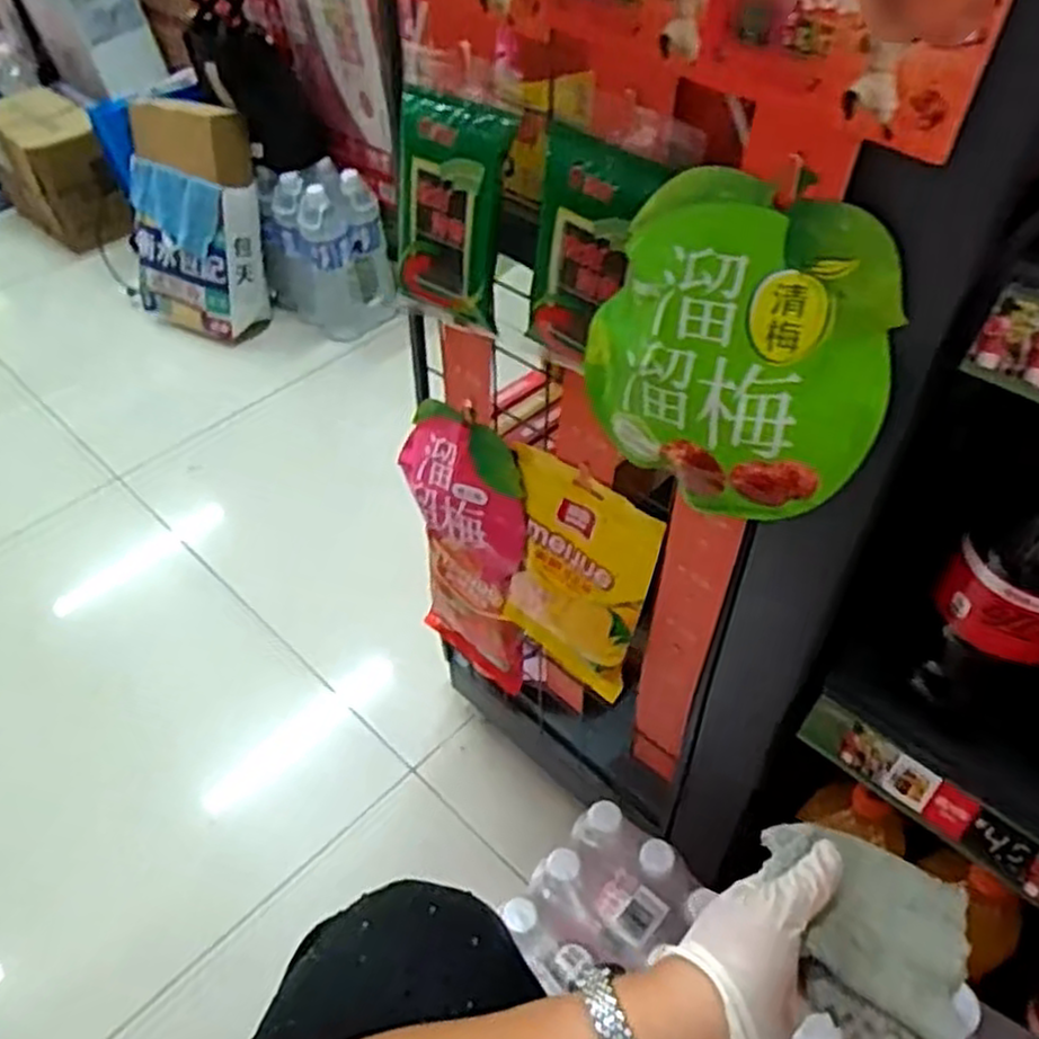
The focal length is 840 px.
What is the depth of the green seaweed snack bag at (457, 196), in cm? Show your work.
Edge pixels: (466, 100), (441, 315)
Real size: about 13.8 cm
Size in the image = sqrt((466 - 441)^2 + (315 - 100)^2) = 216 px
Depth = focal length * real size / size in the image = 840 * 13.8 / 216 = 53.7 cm
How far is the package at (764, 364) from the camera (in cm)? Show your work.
Edge pixels: (744, 172), (744, 519)
Real size: about 17.7 cm
Size in the image = 519 - 172 = 347 px
Depth = focal length * real size / size in the image = 840 * 17.7 / 347 = 42.8 cm
